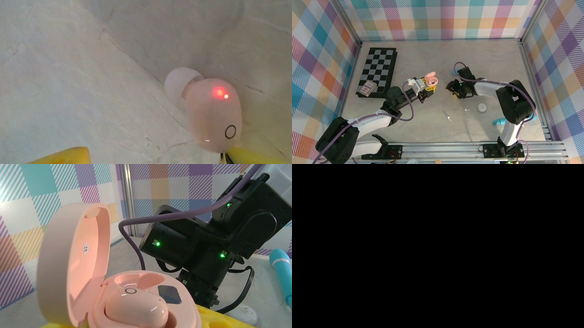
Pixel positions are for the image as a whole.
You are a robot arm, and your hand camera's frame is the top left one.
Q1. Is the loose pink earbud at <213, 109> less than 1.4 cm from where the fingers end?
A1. no

